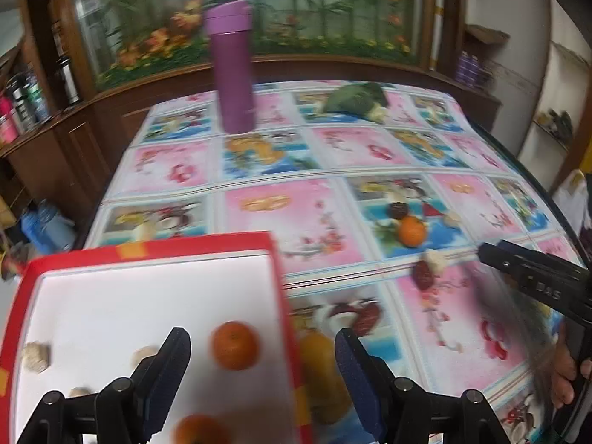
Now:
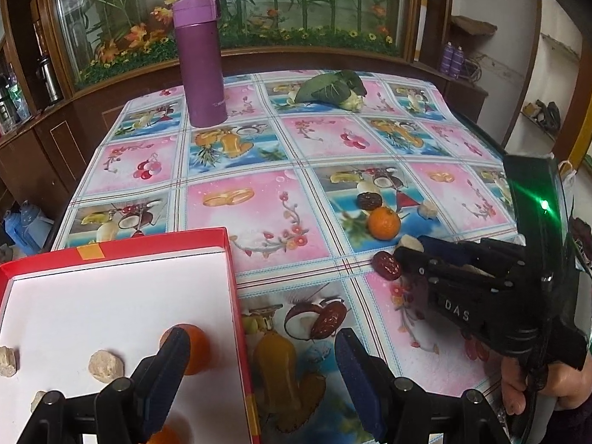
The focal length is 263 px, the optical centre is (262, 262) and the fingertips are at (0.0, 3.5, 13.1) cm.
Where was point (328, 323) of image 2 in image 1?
[365, 322]
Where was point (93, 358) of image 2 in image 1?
[136, 355]
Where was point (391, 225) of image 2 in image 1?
[418, 233]
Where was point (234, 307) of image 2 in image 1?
[279, 307]
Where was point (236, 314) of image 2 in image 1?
[282, 314]
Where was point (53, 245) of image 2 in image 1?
[86, 243]
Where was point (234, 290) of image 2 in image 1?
[279, 291]
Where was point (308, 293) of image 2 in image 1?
[346, 295]
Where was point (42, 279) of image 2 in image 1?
[76, 276]
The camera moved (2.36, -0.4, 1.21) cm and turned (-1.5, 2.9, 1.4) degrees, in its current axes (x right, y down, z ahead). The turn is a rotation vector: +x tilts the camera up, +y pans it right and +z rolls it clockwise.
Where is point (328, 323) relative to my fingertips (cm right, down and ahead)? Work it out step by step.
Match in image 1: (365, 322)
Lens distortion: too large to triangulate
Estimated depth ≈ 17.6 cm
Right of the camera ≈ 4.6 cm
Down from the camera ≈ 4.2 cm
From the fingertips = (right, down, depth) − fingertips = (4.6, 4.2, 17.6) − (0.0, 3.5, 13.1) = (4.6, 0.7, 4.5) cm
Between the fingers? no
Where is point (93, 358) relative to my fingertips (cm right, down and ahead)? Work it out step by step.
Match in image 1: (136, 355)
Lens distortion: too large to triangulate
Estimated depth ≈ 14.8 cm
Right of the camera ≈ -11.8 cm
Down from the camera ≈ 6.7 cm
From the fingertips = (right, down, depth) − fingertips = (-11.8, 6.7, 14.8) − (0.0, 3.5, 13.1) = (-11.8, 3.2, 1.7) cm
Between the fingers? no
